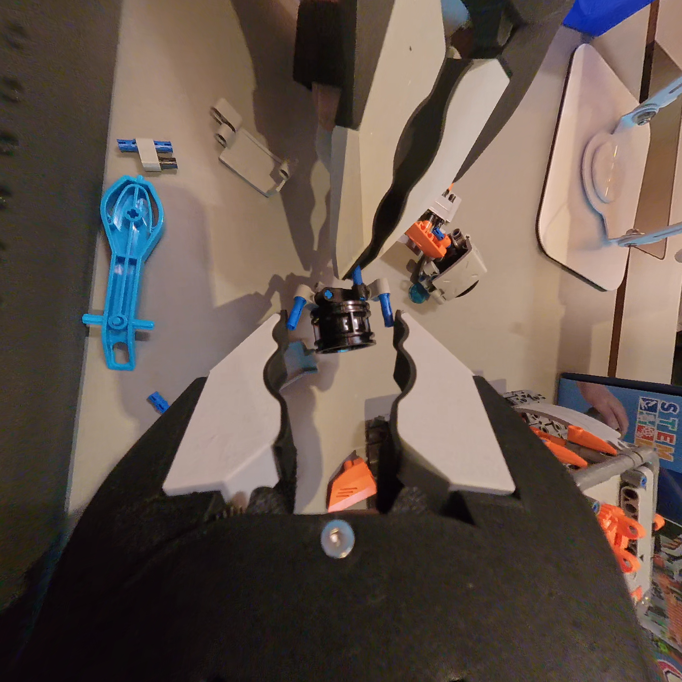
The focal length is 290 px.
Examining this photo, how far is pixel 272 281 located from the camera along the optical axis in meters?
0.182

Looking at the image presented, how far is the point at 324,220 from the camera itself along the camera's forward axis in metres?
0.194

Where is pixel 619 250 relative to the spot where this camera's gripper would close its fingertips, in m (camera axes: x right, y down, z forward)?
(0.331, -0.093, 0.188)

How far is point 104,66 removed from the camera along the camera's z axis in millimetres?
135

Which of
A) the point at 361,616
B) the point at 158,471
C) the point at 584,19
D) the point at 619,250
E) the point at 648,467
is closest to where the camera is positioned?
the point at 361,616

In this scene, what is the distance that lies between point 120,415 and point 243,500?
129 millimetres

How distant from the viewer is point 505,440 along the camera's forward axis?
0.235 ft

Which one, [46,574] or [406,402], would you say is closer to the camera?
[406,402]

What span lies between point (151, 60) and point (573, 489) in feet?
0.817

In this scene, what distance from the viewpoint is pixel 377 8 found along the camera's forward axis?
8.2 centimetres

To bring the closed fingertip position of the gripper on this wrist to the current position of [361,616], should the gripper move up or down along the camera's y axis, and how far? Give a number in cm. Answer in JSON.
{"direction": "down", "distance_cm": 5.4}

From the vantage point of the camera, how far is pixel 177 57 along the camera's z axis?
15.4 centimetres

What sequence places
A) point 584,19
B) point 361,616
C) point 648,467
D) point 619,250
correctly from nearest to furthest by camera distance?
point 361,616 → point 648,467 → point 584,19 → point 619,250

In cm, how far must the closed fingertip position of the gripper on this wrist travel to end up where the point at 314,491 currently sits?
13.1

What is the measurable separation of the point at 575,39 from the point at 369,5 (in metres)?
0.379

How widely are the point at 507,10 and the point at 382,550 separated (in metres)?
0.164

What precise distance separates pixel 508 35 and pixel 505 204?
185mm

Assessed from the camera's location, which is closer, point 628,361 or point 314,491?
point 314,491

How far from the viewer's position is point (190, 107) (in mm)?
158

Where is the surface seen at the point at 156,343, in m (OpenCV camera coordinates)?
(-0.102, 0.001, 0.158)

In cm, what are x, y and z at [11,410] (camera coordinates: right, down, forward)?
(-13.9, 2.9, 12.1)

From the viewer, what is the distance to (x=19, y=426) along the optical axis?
12.2 cm

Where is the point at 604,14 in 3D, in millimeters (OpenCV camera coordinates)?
(251, -312, 273)

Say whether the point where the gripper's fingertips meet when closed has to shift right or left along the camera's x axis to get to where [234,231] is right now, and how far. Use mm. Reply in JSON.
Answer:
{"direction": "left", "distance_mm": 64}

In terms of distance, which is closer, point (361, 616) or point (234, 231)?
point (361, 616)

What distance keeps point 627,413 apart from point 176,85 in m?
0.412

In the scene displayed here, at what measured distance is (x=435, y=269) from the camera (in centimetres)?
20.4
